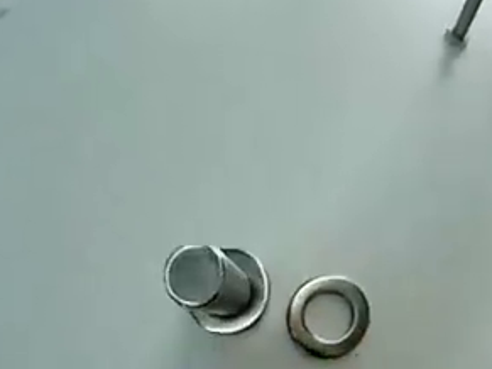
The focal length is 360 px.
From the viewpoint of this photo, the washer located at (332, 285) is 0.16 m away.
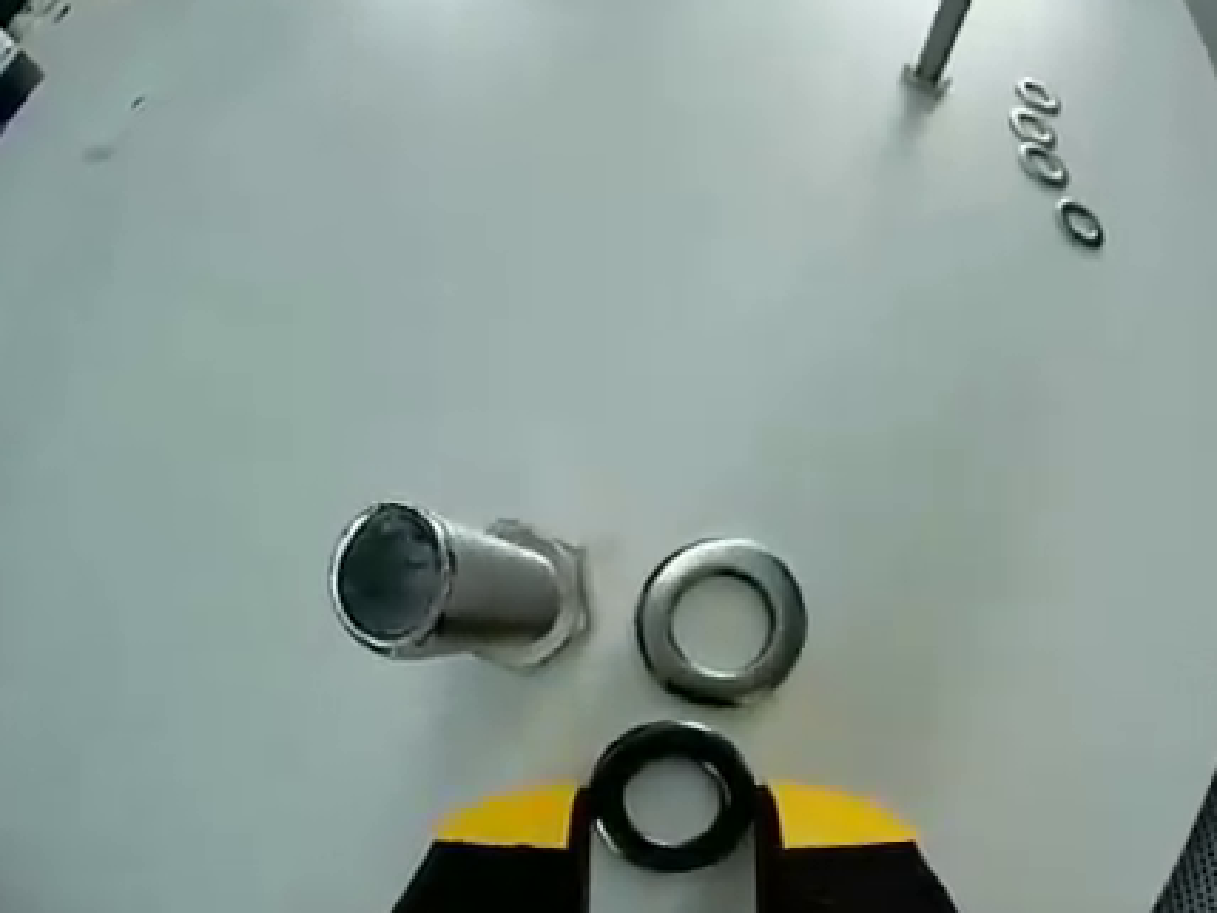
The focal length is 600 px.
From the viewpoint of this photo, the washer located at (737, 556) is 0.13 m away.
